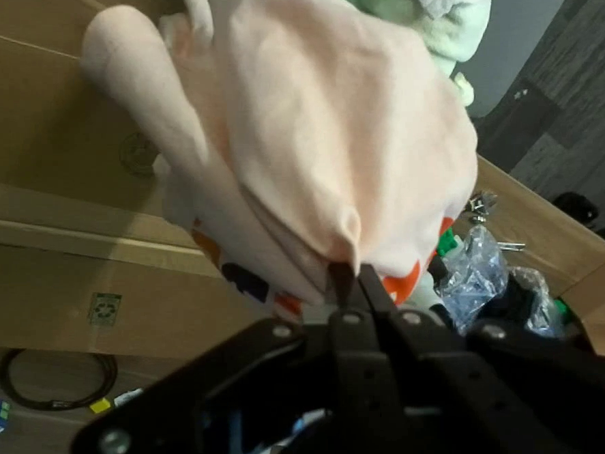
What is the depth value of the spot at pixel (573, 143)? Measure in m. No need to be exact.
I'd say 2.04 m.
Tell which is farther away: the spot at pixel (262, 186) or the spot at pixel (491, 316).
The spot at pixel (491, 316) is farther.
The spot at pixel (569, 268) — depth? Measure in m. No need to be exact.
Around 1.25 m.
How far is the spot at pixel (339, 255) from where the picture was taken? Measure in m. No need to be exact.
About 0.16 m from the camera.
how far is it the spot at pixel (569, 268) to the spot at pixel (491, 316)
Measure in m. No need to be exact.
About 0.30 m apart.
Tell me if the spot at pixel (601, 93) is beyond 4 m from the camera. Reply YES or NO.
NO
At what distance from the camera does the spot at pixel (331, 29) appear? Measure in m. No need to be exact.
The camera is 0.18 m from the spot at pixel (331, 29).
